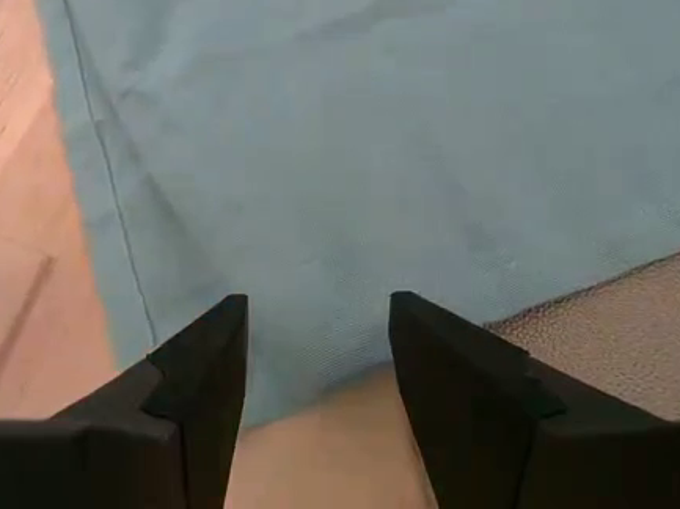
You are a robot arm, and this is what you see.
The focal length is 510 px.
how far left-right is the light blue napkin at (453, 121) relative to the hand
right: 4.8 cm
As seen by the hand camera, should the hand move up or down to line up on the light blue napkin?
up
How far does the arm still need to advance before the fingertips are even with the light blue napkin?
7.1 cm
